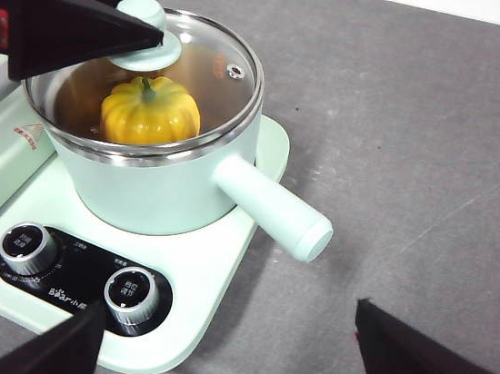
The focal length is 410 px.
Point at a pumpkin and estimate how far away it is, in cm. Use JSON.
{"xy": [151, 113], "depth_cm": 31.8}
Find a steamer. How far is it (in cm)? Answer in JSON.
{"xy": [158, 191], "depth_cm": 26.8}
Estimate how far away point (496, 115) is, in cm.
48.3
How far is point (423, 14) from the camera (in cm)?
60.9
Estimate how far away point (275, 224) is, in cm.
25.1
